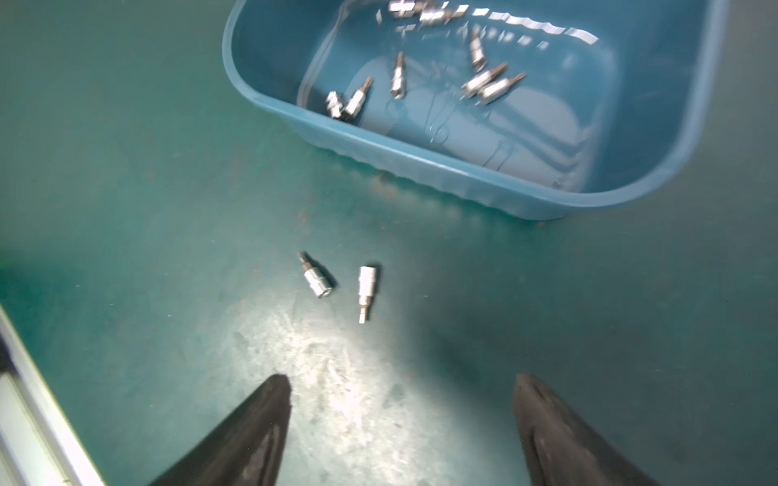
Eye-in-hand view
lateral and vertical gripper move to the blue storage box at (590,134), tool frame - right 132 millimetres / up 64 millimetres
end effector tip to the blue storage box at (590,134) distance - 204 millimetres
